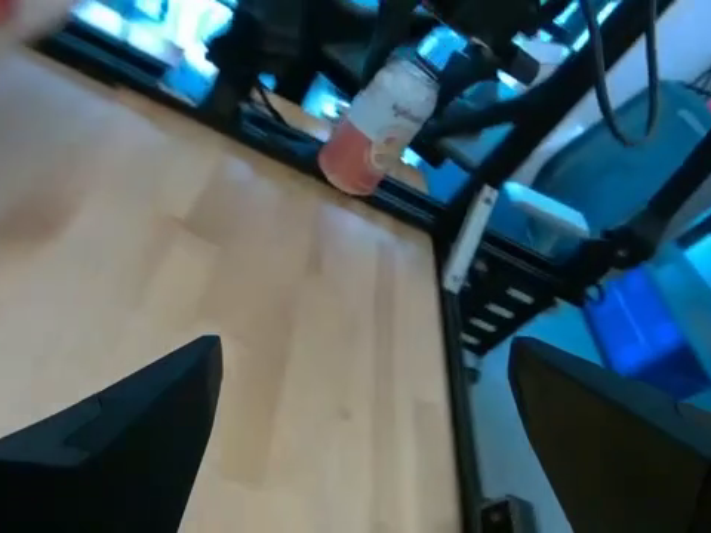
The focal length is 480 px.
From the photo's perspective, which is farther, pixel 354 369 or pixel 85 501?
pixel 354 369

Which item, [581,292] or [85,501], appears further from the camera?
[581,292]

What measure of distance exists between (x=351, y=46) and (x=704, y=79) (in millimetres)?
3292

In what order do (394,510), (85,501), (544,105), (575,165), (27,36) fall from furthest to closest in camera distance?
(575,165)
(544,105)
(394,510)
(27,36)
(85,501)

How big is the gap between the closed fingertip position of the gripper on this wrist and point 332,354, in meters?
0.380

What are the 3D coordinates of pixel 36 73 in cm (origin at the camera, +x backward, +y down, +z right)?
(-52.7, -22.5, -37.0)

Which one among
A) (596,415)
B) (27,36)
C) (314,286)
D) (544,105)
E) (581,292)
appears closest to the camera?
(596,415)

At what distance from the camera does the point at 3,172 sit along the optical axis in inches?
16.53

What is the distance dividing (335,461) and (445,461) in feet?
0.408

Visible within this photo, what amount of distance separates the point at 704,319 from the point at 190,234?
2.600 m

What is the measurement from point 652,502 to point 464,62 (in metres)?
0.422

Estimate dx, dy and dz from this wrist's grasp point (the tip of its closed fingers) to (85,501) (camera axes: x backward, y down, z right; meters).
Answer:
(0.055, 0.008, -0.034)

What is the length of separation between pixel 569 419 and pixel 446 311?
548 mm

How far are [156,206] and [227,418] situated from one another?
0.786 feet

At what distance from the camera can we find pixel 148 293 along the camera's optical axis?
417 mm

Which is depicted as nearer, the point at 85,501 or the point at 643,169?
the point at 85,501

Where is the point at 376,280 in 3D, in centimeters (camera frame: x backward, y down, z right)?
(-59.8, 1.7, 2.5)

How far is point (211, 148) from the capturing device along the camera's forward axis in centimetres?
60.0

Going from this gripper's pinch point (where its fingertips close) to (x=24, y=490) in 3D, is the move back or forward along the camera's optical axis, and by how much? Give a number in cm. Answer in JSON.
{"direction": "back", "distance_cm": 6.5}

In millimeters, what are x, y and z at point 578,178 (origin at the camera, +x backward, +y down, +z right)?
(-1773, -315, 792)

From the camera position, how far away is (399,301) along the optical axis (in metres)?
0.593

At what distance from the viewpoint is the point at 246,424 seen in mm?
387

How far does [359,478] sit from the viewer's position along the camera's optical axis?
16.09 inches

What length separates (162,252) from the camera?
45.6cm

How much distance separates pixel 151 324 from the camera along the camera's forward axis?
1.310 feet

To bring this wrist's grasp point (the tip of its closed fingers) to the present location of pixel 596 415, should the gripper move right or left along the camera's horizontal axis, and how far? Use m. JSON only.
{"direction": "right", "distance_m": 0.037}

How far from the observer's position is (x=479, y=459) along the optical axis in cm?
49.3
